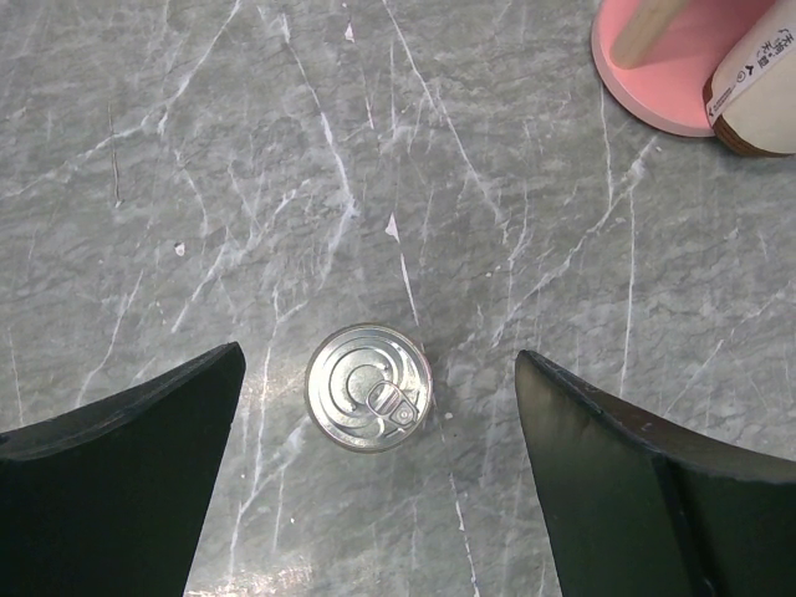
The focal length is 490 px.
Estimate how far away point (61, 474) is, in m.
0.07
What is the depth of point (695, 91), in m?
0.43
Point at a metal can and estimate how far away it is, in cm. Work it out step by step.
Location: (368, 376)
Endpoints: (323, 431), (412, 342)
Span in the image = sqrt((412 - 323)^2 + (431 - 342)^2) = 126 px
True span ≈ 7.2 cm
Depth = focal length * true span / span in the image = 490 * 7.2 / 126 = 28.0 cm
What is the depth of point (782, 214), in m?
0.44
